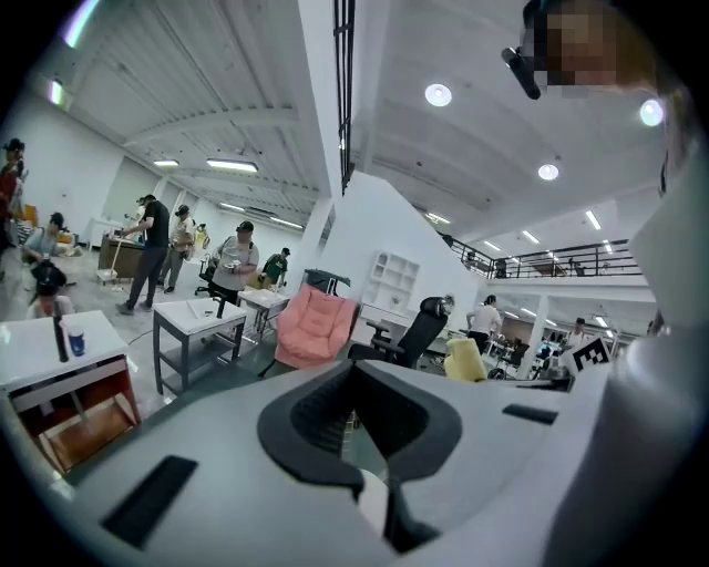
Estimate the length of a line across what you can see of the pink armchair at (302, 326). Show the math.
Actual size ~ 59.8 cm
Endpoints: (277, 317), (345, 342)
Apparent size = sqrt((345 - 277)**2 + (342 - 317)**2) = 72 px
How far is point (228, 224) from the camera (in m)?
4.529
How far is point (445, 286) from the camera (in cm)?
365.6
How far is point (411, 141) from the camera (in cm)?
425.2
